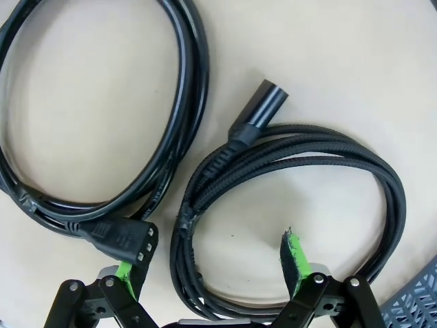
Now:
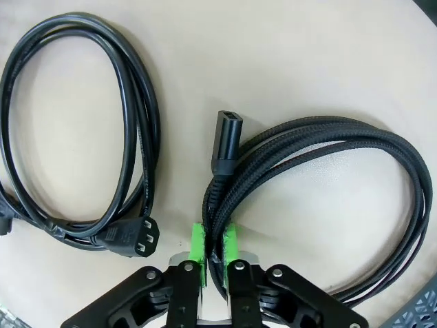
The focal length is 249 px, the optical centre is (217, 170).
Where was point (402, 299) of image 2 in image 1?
[379, 299]
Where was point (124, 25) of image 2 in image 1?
out of view
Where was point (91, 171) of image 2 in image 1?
[85, 130]
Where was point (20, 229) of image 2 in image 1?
out of view
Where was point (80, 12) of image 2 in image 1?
out of view
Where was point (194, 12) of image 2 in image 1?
out of view
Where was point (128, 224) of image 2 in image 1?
on the gripper
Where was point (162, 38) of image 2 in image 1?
out of view
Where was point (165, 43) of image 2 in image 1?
out of view
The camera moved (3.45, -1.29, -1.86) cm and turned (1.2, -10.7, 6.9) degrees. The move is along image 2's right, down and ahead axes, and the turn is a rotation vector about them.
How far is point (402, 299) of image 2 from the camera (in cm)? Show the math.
Same point in image 1: (379, 299)
Lens distortion: too large to triangulate
Estimated depth: about 18.1 cm
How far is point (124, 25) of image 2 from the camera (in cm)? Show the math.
Same point in image 1: out of view, so can't triangulate
Estimated depth: about 11.7 cm
